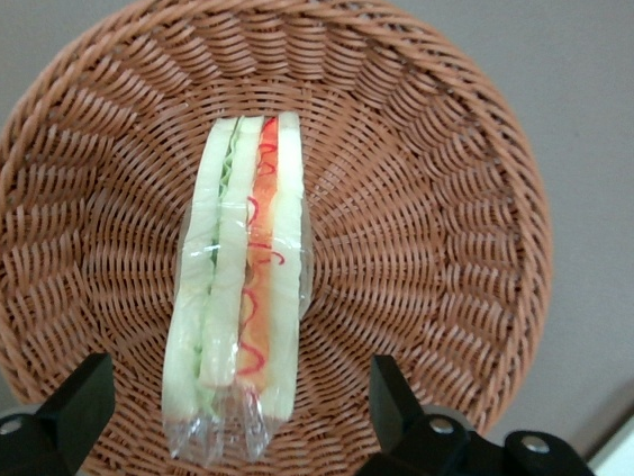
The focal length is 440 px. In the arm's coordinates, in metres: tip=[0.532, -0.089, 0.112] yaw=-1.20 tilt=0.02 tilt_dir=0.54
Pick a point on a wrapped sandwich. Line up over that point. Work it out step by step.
Wrapped sandwich: at (238, 295)
Where the gripper would land: (245, 361)
Error right in the picture ≈ -0.003 m
Error up in the picture ≈ 0.024 m
Picture right, in the arm's axes = (cos(yaw), sin(yaw)) = (cos(-1.20), sin(-1.20)) = (0.362, -0.932)
Picture up, in the arm's axes = (-sin(yaw), cos(yaw)) = (0.932, 0.362)
Move = error right × picture right + error up × picture up = -0.003 × (0.362, -0.932) + 0.024 × (0.932, 0.362) = (0.021, 0.011) m
New position = tip + move = (0.532, -0.089) + (0.021, 0.011) = (0.553, -0.078) m
Distance to move = √(0.021² + 0.011²) = 0.024 m
Lined up before moving (within 0.02 m)? 0.024 ≥ 0.02, so no
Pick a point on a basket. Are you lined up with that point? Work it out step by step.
Basket: at (431, 227)
Where the gripper would land: (245, 361)
Error right in the picture ≈ 0.104 m
Error up in the picture ≈ 0.034 m
Picture right, in the arm's axes = (cos(yaw), sin(yaw)) = (cos(-1.20), sin(-1.20)) = (0.362, -0.932)
Picture up, in the arm's axes = (-sin(yaw), cos(yaw)) = (0.932, 0.362)
Move = error right × picture right + error up × picture up = 0.104 × (0.362, -0.932) + 0.034 × (0.932, 0.362) = (0.069, -0.085) m
New position = tip + move = (0.532, -0.089) + (0.069, -0.085) = (0.601, -0.174) m
Distance to move = √(0.069² + (-0.085)²) = 0.109 m
Lined up (within 0.02 m)? 0.109 ≥ 0.02, so no
